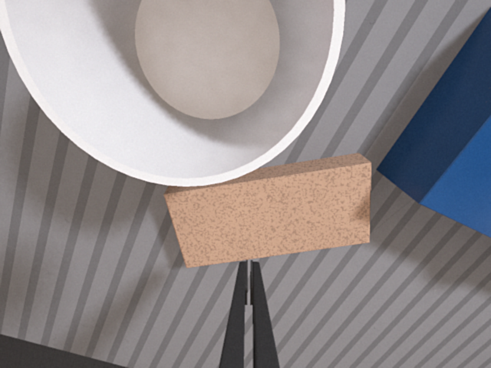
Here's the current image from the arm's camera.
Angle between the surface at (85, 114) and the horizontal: 89 deg
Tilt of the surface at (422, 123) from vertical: 0 deg
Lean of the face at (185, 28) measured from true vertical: 90 deg
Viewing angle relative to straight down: 24 deg
